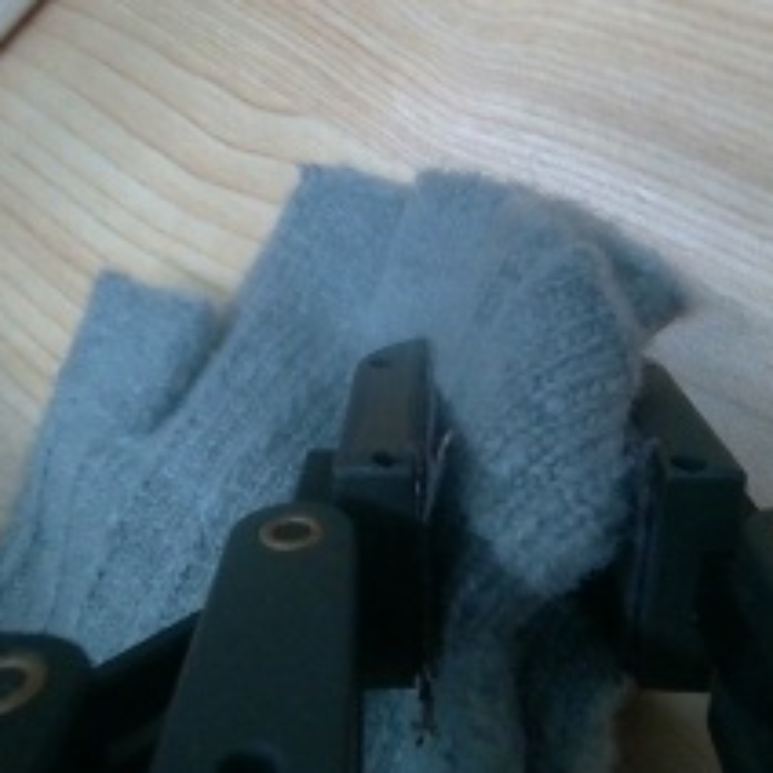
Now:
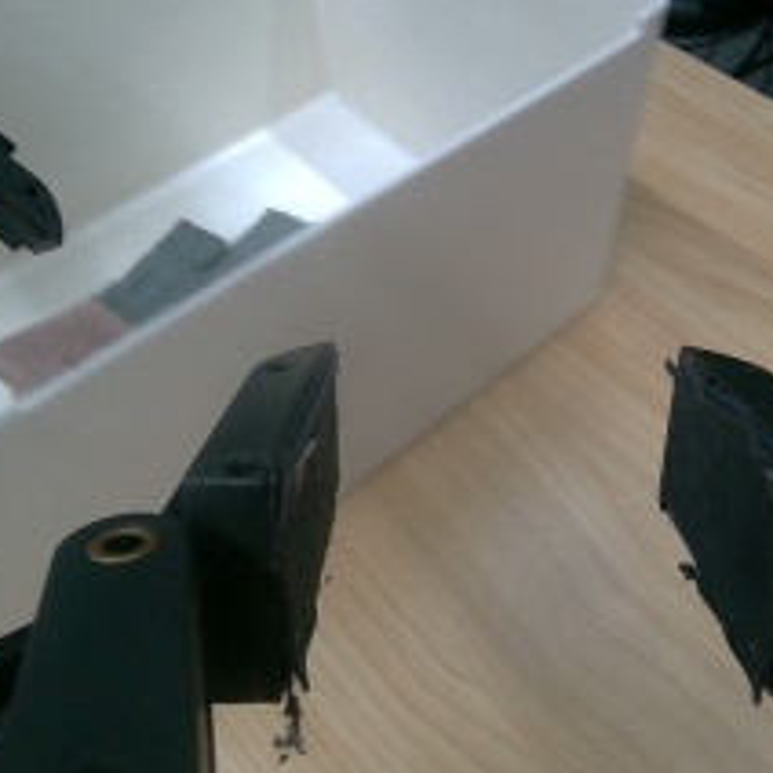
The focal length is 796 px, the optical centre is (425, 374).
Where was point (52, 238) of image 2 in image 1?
moved
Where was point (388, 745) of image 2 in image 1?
[177, 239]
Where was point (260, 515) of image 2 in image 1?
on the gripper
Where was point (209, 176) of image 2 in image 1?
out of view
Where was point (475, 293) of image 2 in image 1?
out of view
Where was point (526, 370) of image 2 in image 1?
out of view
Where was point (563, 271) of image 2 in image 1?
out of view
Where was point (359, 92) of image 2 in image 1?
out of view
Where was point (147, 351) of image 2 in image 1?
out of view
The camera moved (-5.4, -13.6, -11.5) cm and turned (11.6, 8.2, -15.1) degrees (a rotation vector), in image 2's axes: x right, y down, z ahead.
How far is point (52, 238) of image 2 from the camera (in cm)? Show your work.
Same point in image 1: it moved, so can't triangulate
Estimated depth ≈ 17.0 cm
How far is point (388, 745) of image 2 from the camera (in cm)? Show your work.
Same point in image 1: (177, 239)
Lens distortion: small
Without the rotation = (177, 239) rotated by (-11.6, -8.2, 15.1) degrees = (78, 320)
Disparity in y = 320 − 745 = -425 px
Pixels from centre = 320 − 374 = -54 px
Depth = (focal length × move down − pixels from centre × move ahead) / disparity = (796 × (-13.6) − (-54) × (-11.5)) / (-425) = (-10825.6 − 621) / (-425) = -11446.6 / (-425) = 26.9 cm
